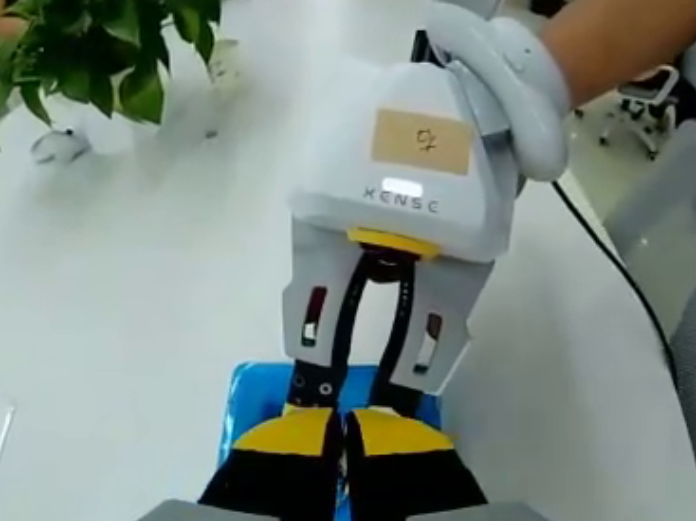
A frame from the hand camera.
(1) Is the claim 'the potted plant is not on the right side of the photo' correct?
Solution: Yes
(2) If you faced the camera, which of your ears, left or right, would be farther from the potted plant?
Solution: Left
